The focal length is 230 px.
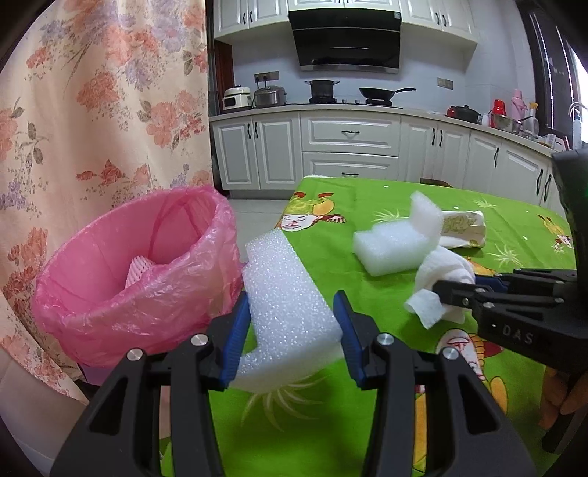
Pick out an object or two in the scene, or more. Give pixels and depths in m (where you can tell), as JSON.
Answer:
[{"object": "pink-bagged bin", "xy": [121, 275], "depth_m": 0.268}, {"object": "floral curtain", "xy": [92, 110]}, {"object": "white foam block", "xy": [287, 305], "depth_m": 0.108}]

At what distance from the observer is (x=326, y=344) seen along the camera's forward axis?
95mm

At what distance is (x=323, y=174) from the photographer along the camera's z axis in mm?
1682

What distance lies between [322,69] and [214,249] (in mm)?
2190

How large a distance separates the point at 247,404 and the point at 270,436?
0.029m

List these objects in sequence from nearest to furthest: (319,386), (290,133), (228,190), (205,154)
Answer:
(319,386) < (205,154) < (290,133) < (228,190)

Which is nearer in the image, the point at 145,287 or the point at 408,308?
the point at 145,287

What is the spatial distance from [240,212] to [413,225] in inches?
67.02

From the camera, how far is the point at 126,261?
0.274 m

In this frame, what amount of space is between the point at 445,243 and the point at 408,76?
2122mm

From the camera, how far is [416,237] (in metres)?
0.206

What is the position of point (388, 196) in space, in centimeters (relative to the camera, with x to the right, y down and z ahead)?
(17.5, -8.4, 38.3)

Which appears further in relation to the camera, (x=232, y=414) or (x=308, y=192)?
(x=308, y=192)

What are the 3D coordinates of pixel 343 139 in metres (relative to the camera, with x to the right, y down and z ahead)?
(0.366, -0.744, 1.496)

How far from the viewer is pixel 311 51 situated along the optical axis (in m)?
1.441

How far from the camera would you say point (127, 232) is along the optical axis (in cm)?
26.7

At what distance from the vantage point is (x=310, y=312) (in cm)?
10.4

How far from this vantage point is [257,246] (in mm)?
145
